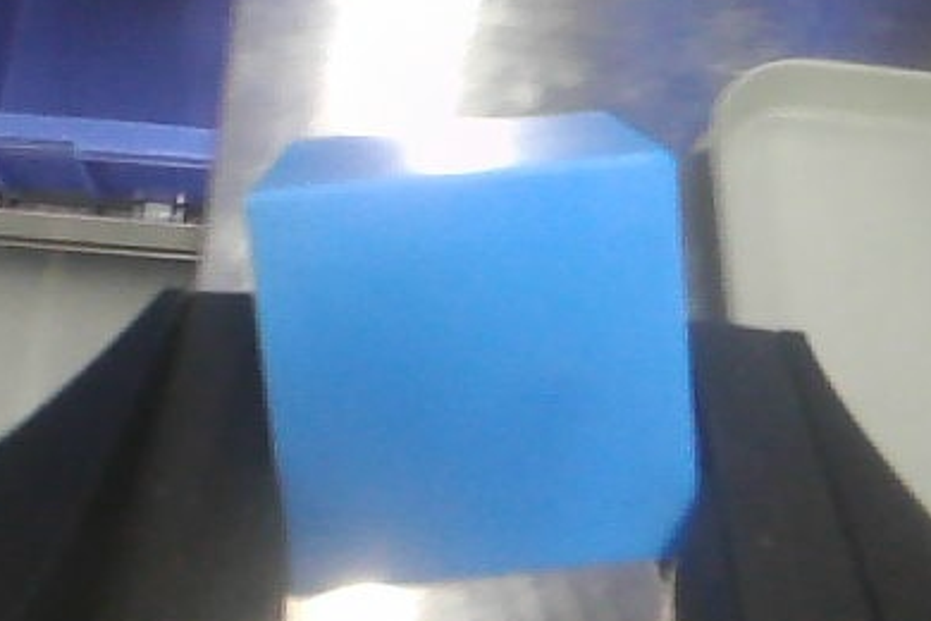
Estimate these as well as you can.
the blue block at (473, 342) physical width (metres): 0.033
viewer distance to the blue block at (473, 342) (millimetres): 93
